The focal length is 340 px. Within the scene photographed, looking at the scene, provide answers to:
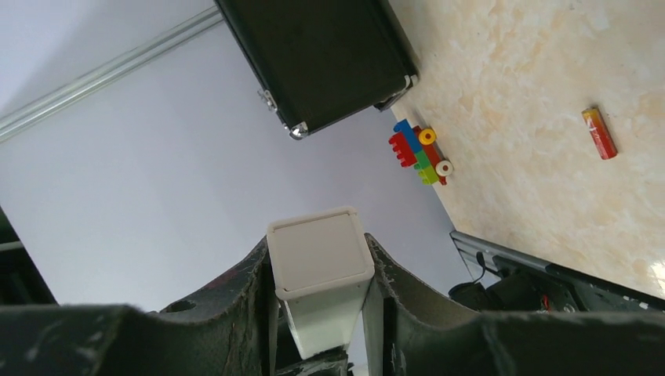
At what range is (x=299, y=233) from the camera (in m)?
0.106

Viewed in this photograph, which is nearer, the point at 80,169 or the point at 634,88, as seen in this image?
the point at 634,88

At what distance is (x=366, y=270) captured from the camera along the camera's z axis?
4.02 inches

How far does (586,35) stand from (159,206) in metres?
0.841

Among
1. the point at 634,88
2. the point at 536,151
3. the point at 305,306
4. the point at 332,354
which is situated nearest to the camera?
the point at 305,306

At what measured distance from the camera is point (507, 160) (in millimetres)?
424

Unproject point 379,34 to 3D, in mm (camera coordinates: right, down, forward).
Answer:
(67, -227, 491)

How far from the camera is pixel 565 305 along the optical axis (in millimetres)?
447

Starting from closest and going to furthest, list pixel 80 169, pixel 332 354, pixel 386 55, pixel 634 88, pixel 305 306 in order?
pixel 305 306 → pixel 332 354 → pixel 634 88 → pixel 386 55 → pixel 80 169

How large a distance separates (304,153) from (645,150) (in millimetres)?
648

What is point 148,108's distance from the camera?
805 millimetres

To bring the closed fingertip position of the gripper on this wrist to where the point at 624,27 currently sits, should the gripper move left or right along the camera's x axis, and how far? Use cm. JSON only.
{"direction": "right", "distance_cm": 19.1}

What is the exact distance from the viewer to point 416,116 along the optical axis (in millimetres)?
645

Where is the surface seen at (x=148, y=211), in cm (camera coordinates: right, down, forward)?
(-44.3, 5.0, 81.1)

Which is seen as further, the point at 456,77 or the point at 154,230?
the point at 154,230

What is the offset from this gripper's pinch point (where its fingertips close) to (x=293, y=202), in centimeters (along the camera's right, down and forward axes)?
(-9.0, 0.9, 67.1)

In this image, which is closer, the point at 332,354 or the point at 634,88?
the point at 332,354

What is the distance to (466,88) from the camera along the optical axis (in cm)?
42.6

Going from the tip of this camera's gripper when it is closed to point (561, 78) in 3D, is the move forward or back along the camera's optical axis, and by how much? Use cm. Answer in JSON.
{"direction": "forward", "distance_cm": 13.3}

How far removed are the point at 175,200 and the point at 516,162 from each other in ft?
2.384

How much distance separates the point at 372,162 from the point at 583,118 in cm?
55.3

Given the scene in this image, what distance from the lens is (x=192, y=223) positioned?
0.815 meters

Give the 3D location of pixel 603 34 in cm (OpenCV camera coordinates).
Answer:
(18.6, -10.7, 23.0)

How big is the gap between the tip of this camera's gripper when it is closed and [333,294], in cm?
4.7

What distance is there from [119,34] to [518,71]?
856 mm

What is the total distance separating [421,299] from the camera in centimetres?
7.7

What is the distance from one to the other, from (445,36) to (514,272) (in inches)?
14.77
